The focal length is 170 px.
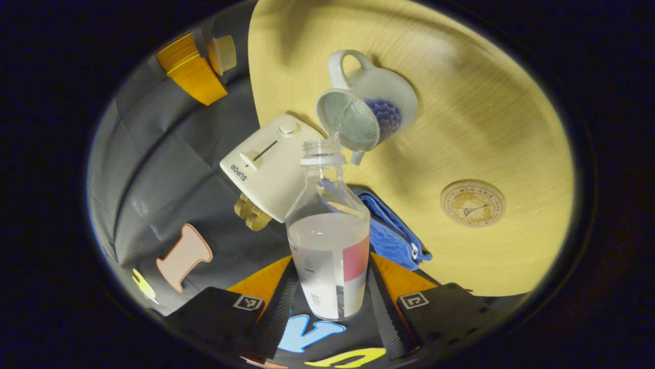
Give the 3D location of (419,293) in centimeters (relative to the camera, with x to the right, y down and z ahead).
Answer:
(5.1, 6.6, 6.2)

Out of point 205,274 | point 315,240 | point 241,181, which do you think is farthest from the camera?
point 205,274

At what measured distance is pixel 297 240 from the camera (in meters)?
0.097

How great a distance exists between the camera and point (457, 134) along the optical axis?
11.8cm

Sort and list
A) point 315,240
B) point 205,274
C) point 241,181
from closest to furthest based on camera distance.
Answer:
point 315,240 → point 241,181 → point 205,274

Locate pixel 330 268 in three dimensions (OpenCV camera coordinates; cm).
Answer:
(0.2, 5.8, 9.3)

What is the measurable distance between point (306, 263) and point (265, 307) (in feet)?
0.147

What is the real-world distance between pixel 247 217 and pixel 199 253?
0.916ft

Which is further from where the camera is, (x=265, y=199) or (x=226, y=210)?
(x=226, y=210)

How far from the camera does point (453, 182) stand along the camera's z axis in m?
0.164

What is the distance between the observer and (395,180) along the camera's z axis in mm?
243

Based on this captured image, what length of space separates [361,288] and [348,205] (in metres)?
0.083

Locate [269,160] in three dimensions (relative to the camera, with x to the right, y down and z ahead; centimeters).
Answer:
(-9.9, -5.5, 26.1)

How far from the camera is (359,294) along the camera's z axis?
110 mm

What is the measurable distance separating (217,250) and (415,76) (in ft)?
1.925

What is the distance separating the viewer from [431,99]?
0.110 metres

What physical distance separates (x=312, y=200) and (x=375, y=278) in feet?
0.247

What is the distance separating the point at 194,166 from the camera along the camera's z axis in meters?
0.409

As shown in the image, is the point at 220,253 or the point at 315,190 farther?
the point at 220,253

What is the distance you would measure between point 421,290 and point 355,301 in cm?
6.6

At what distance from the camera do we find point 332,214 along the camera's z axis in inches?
3.80

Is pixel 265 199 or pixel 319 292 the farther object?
pixel 265 199

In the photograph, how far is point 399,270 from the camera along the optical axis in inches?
3.87
